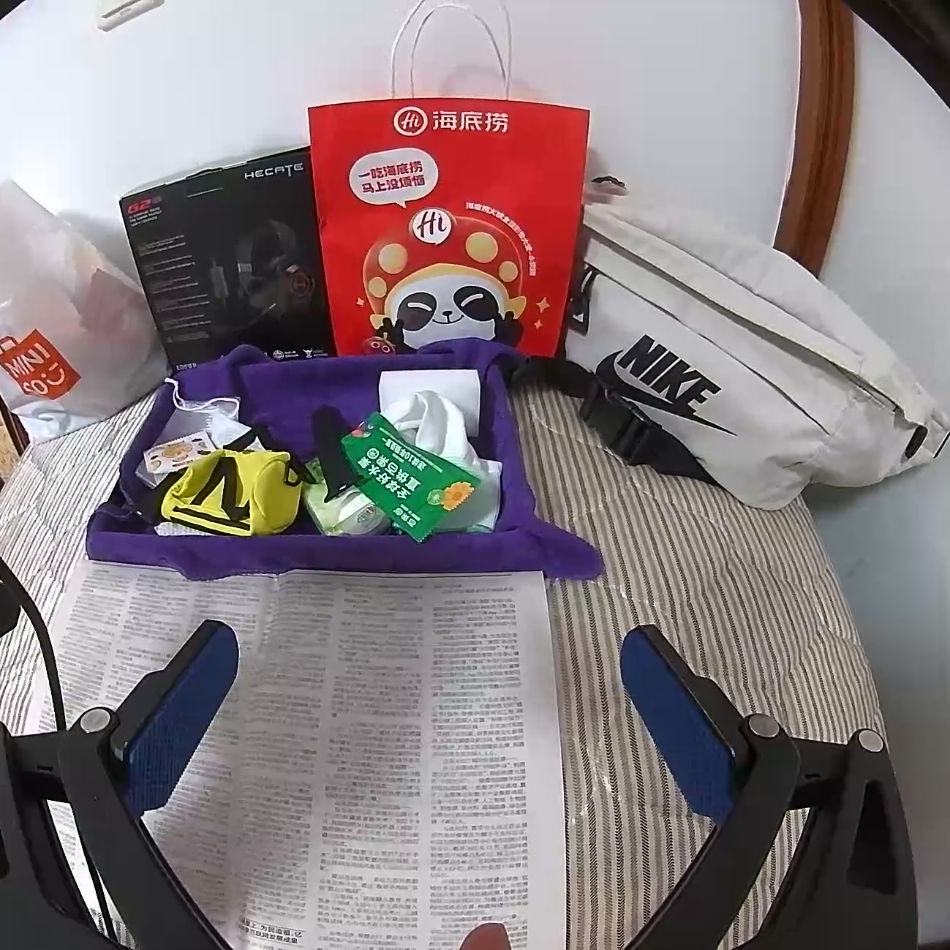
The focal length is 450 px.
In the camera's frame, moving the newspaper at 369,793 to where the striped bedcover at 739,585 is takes 27.3 centimetres right, 9.3 centimetres up and 7.8 centimetres forward.
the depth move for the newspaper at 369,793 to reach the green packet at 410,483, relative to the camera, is farther
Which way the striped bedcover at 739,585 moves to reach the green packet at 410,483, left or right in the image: left.
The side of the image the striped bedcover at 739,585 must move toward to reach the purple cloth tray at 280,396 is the left.
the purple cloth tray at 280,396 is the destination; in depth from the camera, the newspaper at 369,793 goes farther
